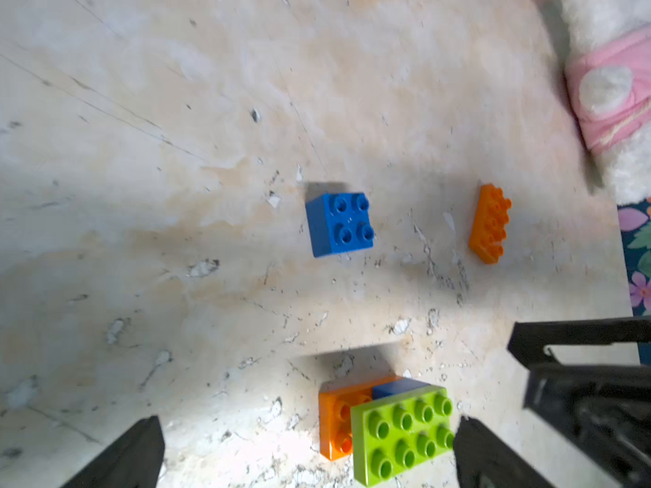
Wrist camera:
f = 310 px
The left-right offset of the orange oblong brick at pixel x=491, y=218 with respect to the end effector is 0.16 m right.
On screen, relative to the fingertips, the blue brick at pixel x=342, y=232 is higher.
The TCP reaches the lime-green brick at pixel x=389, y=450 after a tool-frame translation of 0.04 m right, 0.06 m down and 0.03 m forward.
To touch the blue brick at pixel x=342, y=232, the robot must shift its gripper 0.02 m right, 0.02 m up and 0.10 m forward.
